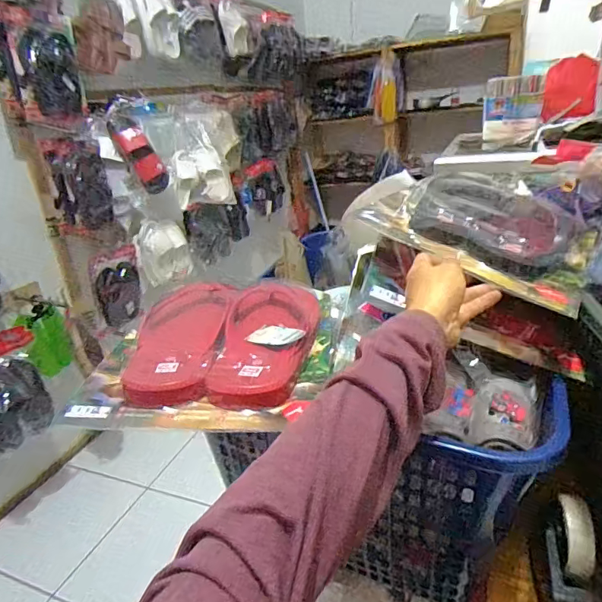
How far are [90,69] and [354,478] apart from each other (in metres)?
1.707

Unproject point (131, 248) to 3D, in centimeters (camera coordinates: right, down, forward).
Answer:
(-64.8, -19.9, 173.9)

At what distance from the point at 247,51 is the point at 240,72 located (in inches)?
5.49

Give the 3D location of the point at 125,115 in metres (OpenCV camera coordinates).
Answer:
(-0.650, -0.687, 1.684)

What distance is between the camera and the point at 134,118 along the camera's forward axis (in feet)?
5.573

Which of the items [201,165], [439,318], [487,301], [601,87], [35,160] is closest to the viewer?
[439,318]

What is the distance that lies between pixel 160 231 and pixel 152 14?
0.852 metres

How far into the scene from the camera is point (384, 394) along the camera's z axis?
318 mm

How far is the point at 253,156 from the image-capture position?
9.099 feet

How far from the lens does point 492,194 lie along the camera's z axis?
590 mm

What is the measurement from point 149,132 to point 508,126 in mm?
1280

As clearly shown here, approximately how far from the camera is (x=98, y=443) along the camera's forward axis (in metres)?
1.848

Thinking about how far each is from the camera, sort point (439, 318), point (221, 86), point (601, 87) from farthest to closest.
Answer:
1. point (221, 86)
2. point (601, 87)
3. point (439, 318)

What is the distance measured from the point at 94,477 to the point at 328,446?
1800mm

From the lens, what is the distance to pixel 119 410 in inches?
16.21

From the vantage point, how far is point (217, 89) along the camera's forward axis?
234.9cm

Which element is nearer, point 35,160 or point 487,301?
point 487,301

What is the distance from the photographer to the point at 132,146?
5.577 feet

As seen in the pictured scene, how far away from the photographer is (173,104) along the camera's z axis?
6.631 ft

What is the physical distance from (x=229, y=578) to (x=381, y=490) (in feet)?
0.428

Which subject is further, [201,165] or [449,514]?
[201,165]

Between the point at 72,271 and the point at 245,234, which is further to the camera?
the point at 245,234

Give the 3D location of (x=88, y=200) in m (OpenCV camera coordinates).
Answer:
(-0.713, -0.338, 1.529)
